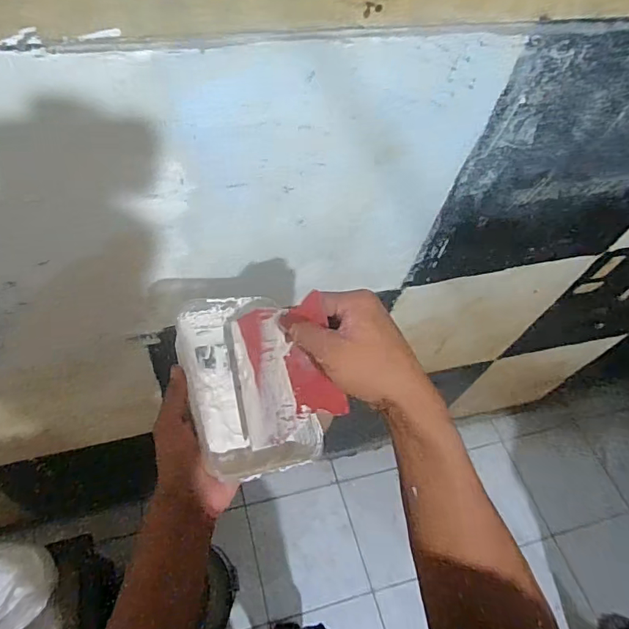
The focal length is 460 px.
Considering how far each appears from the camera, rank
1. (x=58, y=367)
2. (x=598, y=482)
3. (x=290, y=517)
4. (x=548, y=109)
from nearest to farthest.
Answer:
(x=548, y=109), (x=58, y=367), (x=290, y=517), (x=598, y=482)

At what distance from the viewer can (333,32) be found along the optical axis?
1.220ft

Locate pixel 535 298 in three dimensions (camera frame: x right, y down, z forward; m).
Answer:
(0.420, -0.033, 0.934)

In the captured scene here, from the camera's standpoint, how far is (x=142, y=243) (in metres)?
0.496

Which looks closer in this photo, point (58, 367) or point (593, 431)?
point (58, 367)

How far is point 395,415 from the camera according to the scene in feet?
1.173

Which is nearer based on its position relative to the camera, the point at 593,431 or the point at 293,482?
the point at 293,482

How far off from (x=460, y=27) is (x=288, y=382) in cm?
34.1

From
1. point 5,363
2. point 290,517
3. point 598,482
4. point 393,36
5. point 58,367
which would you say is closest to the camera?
point 393,36

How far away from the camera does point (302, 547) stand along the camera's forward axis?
1334mm

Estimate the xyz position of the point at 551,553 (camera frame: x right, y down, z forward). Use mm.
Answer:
(705, 724, 1489)

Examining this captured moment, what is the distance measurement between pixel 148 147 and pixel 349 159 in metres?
0.206

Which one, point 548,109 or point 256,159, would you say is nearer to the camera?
point 256,159

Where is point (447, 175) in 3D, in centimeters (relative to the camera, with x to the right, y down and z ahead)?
(15.4, -16.8, 56.1)

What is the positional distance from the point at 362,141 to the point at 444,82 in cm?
9.1

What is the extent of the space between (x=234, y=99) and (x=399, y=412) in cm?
29.5

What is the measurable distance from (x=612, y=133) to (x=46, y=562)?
3.767ft

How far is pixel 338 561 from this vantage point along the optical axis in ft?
4.309

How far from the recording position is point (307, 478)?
1.429 meters

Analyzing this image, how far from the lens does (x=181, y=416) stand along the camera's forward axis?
0.399m

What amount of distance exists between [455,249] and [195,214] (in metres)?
0.400

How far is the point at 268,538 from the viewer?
1.336 m

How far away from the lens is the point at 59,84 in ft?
1.083
